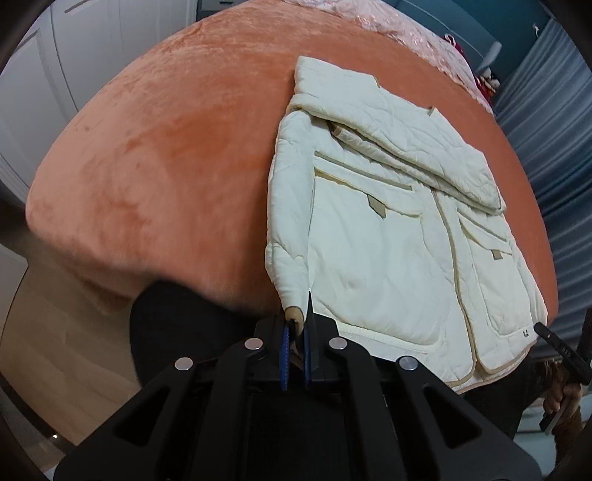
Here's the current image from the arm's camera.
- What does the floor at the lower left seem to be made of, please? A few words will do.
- Wood or wood-look laminate
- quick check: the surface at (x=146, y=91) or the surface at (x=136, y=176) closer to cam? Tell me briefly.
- The surface at (x=136, y=176) is the nearer one.
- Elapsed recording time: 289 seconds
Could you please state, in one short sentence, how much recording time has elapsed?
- The elapsed recording time is 289 seconds.
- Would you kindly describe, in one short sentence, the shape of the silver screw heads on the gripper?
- The silver screw heads are round.
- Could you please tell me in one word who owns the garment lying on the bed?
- Unknown
